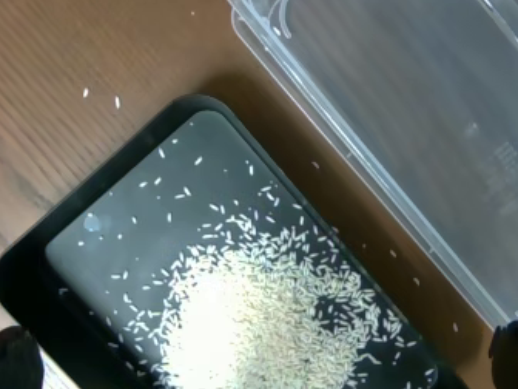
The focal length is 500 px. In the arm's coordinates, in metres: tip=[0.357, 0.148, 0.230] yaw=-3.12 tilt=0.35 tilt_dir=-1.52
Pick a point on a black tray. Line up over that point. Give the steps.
Black tray: pixel (62, 314)
Where the gripper would land: (263, 185)
Offset right in the image ≈ -0.138 m
Offset up in the image ≈ -0.091 m
Image right, in the arm's axes = (cos(yaw), sin(yaw)) = (cos(-3.12), sin(-3.12)) = (-1.000, -0.022)
Image up, in the arm's axes = (-sin(yaw), cos(yaw)) = (0.022, -1.000)
Move = offset right · image right + offset up · image up = -0.138 · (-1.000, -0.022) + (-0.091) · (0.022, -1.000) = (0.136, 0.094) m
New position = tip + move = (0.357, 0.148) + (0.136, 0.094) = (0.493, 0.242) m
Distance to move = √(0.136² + 0.094²) = 0.165 m
Lined up to begin with (within 0.02 m)? 0.165 ≥ 0.02, so no
